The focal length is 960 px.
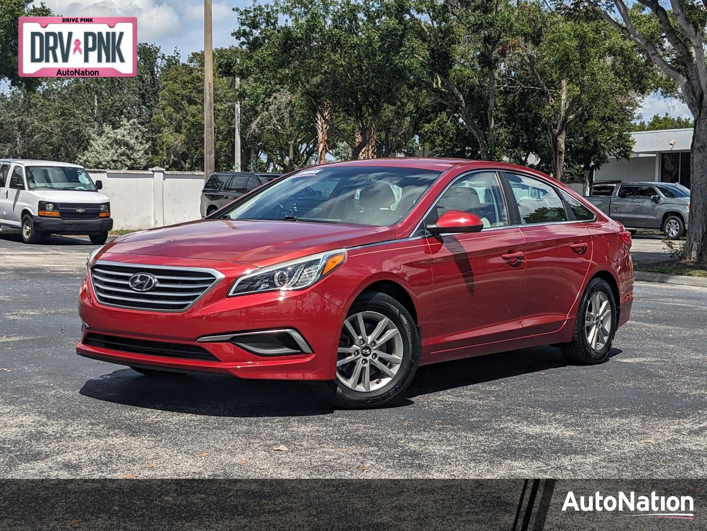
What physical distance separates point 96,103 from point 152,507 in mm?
77389

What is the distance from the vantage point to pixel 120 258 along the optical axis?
610 centimetres

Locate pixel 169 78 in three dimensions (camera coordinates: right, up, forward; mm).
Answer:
(-13390, 13615, 70000)

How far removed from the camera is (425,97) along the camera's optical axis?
41.6m

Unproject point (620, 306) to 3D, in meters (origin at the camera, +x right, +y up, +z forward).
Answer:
(2.32, -0.36, 8.38)

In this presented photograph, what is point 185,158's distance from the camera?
7425 cm

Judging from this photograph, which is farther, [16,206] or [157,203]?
[157,203]

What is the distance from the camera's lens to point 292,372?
19.0ft

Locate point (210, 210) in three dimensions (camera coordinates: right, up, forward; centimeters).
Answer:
(-411, 159, 2775)

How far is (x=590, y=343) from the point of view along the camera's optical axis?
26.2 feet

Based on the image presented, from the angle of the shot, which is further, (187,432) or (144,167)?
(144,167)

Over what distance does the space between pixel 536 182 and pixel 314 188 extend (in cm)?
192

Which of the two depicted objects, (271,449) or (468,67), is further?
(468,67)

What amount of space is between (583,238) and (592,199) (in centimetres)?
2554

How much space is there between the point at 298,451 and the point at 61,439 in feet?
4.39

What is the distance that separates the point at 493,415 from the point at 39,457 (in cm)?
277

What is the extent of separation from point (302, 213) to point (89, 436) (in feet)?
7.72

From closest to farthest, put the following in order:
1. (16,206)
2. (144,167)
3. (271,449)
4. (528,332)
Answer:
(271,449)
(528,332)
(16,206)
(144,167)

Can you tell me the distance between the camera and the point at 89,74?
38.3 meters

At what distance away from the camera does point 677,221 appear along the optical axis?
30.2 metres

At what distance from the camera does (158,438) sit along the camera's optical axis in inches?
211

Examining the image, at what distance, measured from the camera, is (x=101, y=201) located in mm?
23484

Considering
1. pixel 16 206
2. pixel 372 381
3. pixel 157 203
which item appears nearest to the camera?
pixel 372 381
